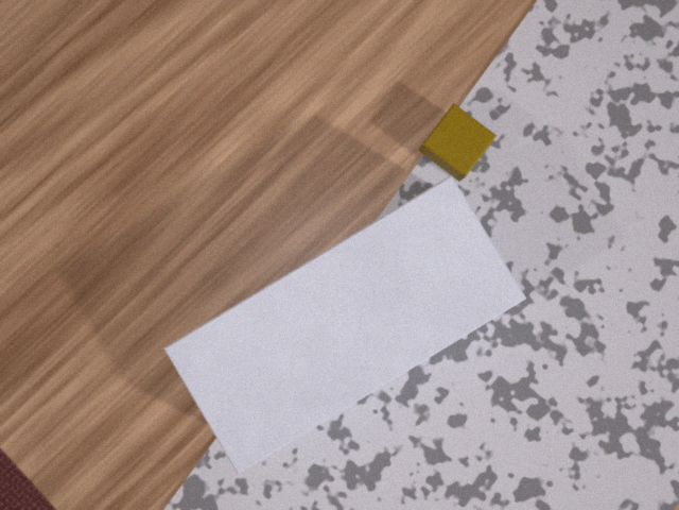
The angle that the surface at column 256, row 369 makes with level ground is 0 deg.
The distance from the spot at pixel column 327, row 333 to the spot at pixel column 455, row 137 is 11 centimeters.
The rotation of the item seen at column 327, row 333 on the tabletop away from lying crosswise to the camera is 31 deg.
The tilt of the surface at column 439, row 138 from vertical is 90 deg.
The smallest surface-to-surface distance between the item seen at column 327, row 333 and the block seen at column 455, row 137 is 1 centimeter.
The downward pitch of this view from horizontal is 88 deg.
